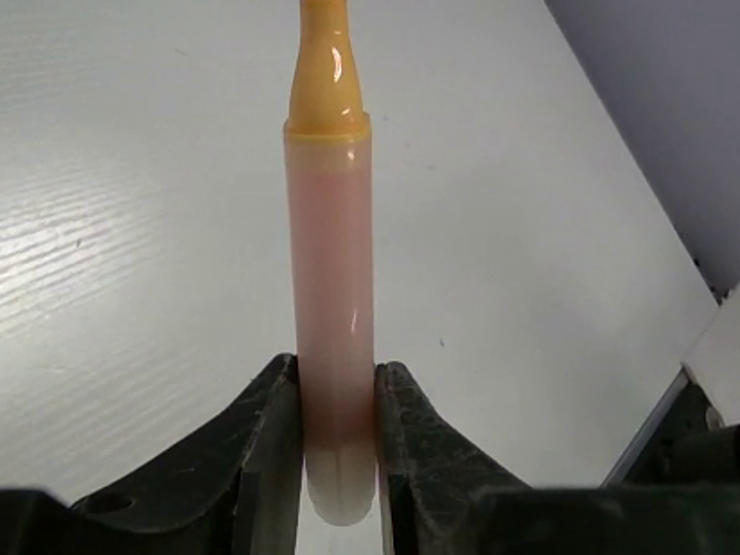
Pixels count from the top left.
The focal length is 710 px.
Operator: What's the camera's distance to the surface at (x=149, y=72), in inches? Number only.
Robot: 14.0
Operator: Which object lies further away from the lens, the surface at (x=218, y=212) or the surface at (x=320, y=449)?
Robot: surface at (x=218, y=212)
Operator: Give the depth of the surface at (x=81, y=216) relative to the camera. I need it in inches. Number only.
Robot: 12.0
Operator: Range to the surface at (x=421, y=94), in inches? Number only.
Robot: 19.5
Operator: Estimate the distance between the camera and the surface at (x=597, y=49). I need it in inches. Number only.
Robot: 28.2
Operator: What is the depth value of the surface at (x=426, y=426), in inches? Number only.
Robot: 4.0
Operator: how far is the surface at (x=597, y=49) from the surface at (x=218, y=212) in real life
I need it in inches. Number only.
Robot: 20.4
